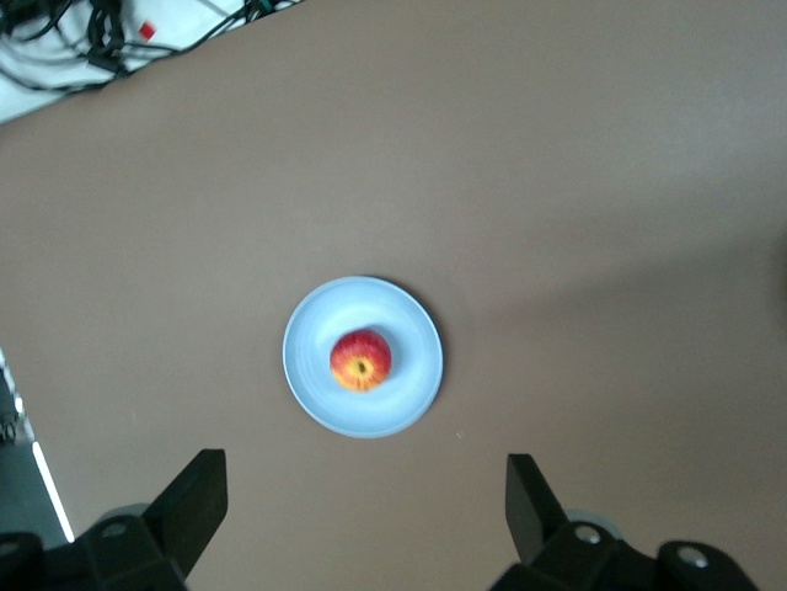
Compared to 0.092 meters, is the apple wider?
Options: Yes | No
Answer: No
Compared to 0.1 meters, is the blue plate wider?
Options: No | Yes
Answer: Yes
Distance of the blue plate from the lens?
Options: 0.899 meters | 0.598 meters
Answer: 0.598 meters
